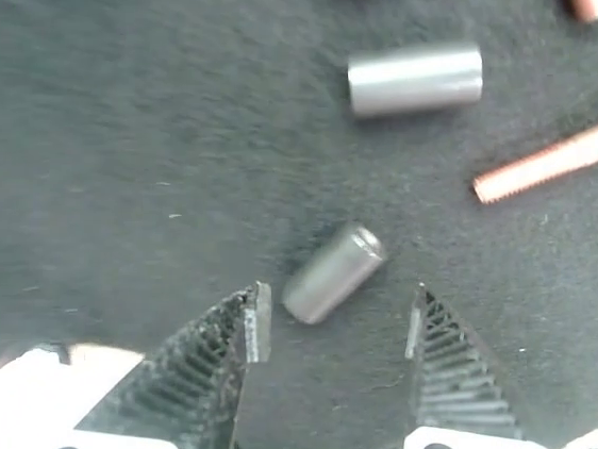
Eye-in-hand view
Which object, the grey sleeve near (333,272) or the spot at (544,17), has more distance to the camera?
The grey sleeve near (333,272)
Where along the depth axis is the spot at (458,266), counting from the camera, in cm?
17.1 cm
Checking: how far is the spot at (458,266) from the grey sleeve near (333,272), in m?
0.043 m
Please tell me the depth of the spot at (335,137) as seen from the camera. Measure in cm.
16.1 cm
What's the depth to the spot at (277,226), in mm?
175 mm
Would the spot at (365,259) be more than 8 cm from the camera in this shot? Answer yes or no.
Yes
